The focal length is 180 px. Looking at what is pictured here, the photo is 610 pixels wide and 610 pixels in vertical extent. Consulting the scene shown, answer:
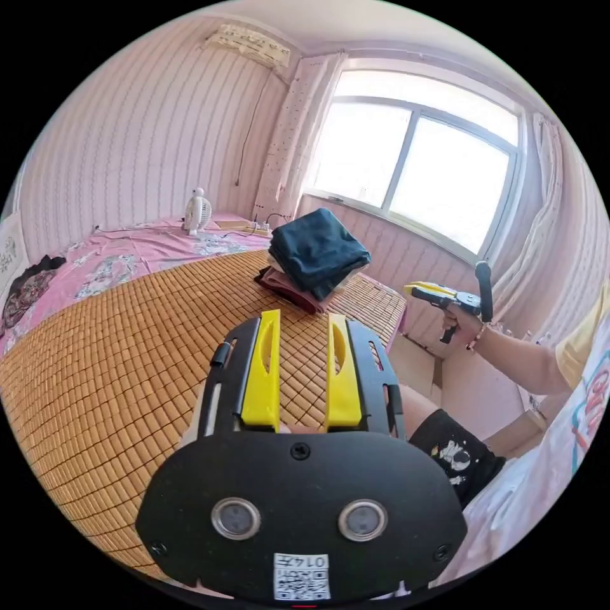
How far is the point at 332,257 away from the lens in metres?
0.507

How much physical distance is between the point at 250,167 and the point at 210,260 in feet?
5.354

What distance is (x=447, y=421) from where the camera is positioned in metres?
0.248

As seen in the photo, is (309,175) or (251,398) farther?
(309,175)

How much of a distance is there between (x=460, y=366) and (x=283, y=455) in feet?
5.462

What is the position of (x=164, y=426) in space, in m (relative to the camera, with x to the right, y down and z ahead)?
(-0.239, 0.193, 0.205)

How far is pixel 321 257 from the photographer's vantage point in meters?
0.507

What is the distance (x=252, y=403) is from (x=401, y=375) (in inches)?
56.40

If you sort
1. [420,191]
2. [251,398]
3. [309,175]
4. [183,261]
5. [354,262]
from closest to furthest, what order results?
[251,398] → [354,262] → [183,261] → [420,191] → [309,175]

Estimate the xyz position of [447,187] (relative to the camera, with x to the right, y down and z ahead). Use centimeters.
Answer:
(118.8, -105.0, 100.8)

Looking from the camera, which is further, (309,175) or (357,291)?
(309,175)

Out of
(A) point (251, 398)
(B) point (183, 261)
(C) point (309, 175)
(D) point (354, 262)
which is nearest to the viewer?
(A) point (251, 398)

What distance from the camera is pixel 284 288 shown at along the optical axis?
567 mm

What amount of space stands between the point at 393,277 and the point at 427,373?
2.912ft

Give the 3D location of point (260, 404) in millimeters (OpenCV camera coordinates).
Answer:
(-19, 37, 65)

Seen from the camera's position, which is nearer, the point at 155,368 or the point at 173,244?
the point at 155,368

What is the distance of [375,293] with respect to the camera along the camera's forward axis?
2.775ft

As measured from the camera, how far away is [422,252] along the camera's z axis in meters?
1.261

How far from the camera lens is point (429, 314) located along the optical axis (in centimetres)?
139.4

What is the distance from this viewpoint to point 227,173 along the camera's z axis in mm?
1428

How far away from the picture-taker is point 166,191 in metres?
1.081

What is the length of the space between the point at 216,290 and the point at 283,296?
226mm

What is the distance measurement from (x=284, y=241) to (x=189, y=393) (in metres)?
0.449
